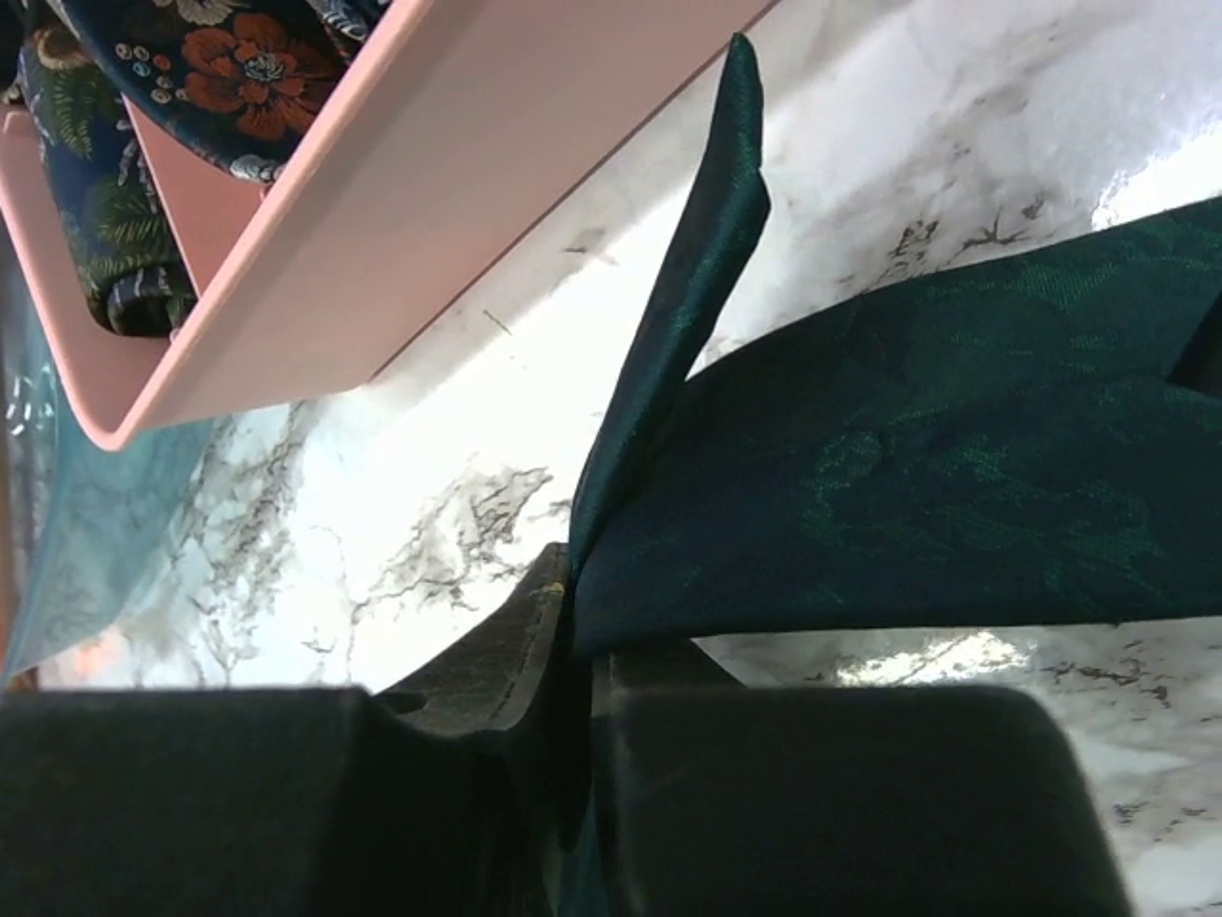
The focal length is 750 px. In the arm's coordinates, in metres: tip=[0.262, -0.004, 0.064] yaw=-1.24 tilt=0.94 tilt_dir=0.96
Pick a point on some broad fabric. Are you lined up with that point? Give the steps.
Broad fabric: at (917, 478)
Spot straight below the gripper: (722, 512)
Error right in the picture ≈ 0.055 m
Error up in the picture ≈ 0.019 m
Picture right, in the arm's axes = (cos(yaw), sin(yaw)) = (cos(-1.24), sin(-1.24)) = (0.325, -0.946)
Picture up, in the arm's axes = (-sin(yaw), cos(yaw)) = (0.946, 0.325)
Move = error right · picture right + error up · picture up = 0.055 · (0.325, -0.946) + 0.019 · (0.946, 0.325) = (0.036, -0.046) m
New position = tip + move = (0.262, -0.004) + (0.036, -0.046) = (0.298, -0.050) m
Length of the move = √(0.036² + (-0.046)²) = 0.058 m
Lined up (within 0.02 m)? 0.058 ≥ 0.02, so no
